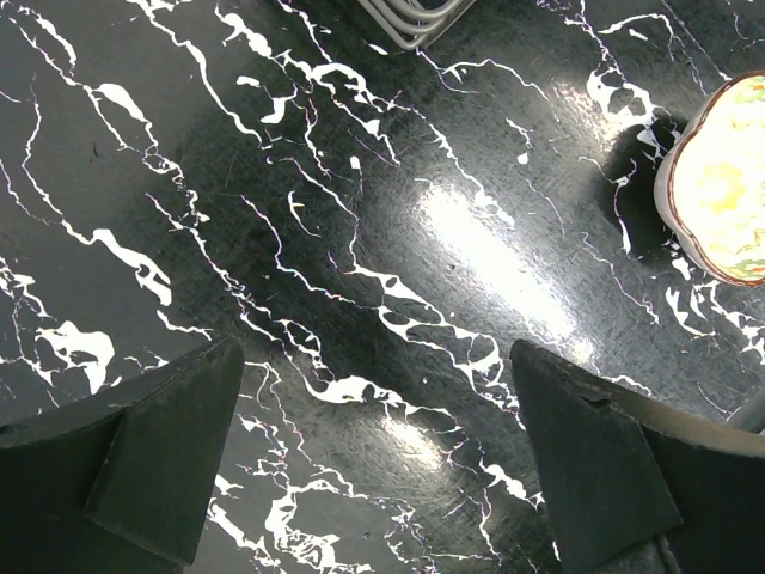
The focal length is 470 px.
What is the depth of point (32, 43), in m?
0.23
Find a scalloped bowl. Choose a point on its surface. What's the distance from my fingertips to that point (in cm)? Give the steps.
Where the fingertips would meet: at (378, 352), depth: about 14.9 cm
Scalloped bowl: at (710, 178), depth: about 25.1 cm
Ahead = object depth - fingertip depth = 25.1 - 14.9 = 10.2 cm
Right of the fingertips: about 18.0 cm
Down from the fingertips: about -8.1 cm
Total distance = sqrt(ahead^2 + right^2 + down^2) = sqrt(10.2^2 + 18.0^2 + (-8.1)^2) = 22.2 cm
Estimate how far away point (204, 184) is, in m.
0.24
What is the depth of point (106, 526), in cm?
7.4
